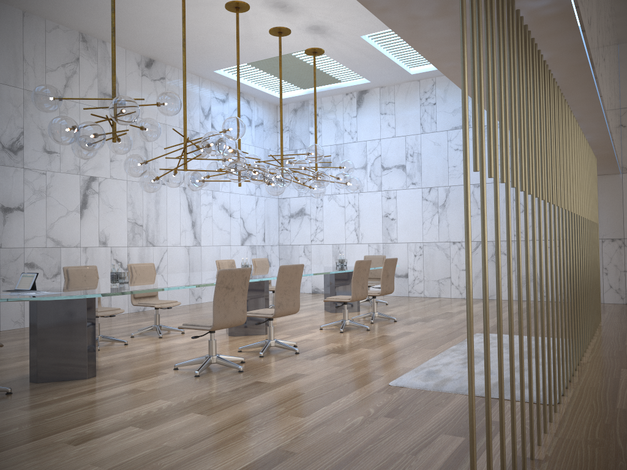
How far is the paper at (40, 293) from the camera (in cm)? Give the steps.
Edges: (12, 294), (62, 292)
Real size: about 41.2 cm
Apparent size = sqrt((62 - 12)^2 + (294 - 292)^2) = 50 px
Focal length: about 540 px
Depth = focal length * real size / apparent size = 540 * 41.2 / 50 = 445.0 cm
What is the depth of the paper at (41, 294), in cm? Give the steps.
Edges: (17, 294), (61, 292)
Real size: about 36.5 cm
Apparent size = sqrt((61 - 17)^2 + (294 - 292)^2) = 44 px
Depth = focal length * real size / apparent size = 540 * 36.5 / 44 = 448.0 cm
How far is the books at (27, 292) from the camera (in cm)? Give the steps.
Edges: (10, 292), (43, 292)
Real size: about 27.8 cm
Apparent size = 43 - 10 = 33 px
Depth = focal length * real size / apparent size = 540 * 27.8 / 33 = 454.9 cm
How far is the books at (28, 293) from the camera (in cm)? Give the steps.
Edges: (9, 293), (52, 293)
Real size: about 36.0 cm
Apparent size = 52 - 9 = 43 px
Depth = focal length * real size / apparent size = 540 * 36.0 / 43 = 452.1 cm
